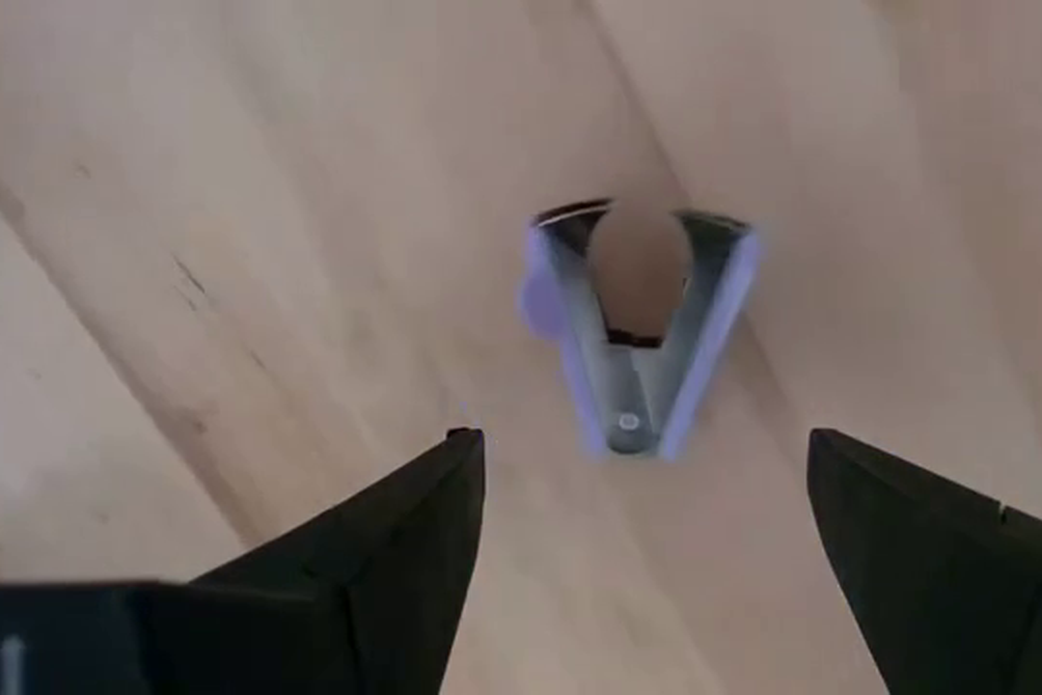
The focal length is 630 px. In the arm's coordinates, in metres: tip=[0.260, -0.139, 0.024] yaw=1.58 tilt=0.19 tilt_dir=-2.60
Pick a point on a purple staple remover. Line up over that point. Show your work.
Purple staple remover: pixel (639, 379)
Spot straight below the gripper: (655, 425)
Offset right in the image ≈ -0.003 m
Offset up in the image ≈ 0.010 m
Image right, in the arm's axes = (cos(yaw), sin(yaw)) = (cos(1.58), sin(1.58)) = (-0.009, 1.000)
Image up, in the arm's axes = (-sin(yaw), cos(yaw)) = (-1.000, -0.009)
Move = offset right × image right + offset up × image up = -0.003 × (-0.009, 1.000) + 0.010 × (-1.000, -0.009) = (-0.010, -0.003) m
Target = tip + move = (0.260, -0.139) + (-0.010, -0.003) = (0.250, -0.142) m
Length of the move = √((-0.010)² + (-0.003)²) = 0.010 m
Already lined up (within 0.02 m)? 0.010 < 0.02, so yes
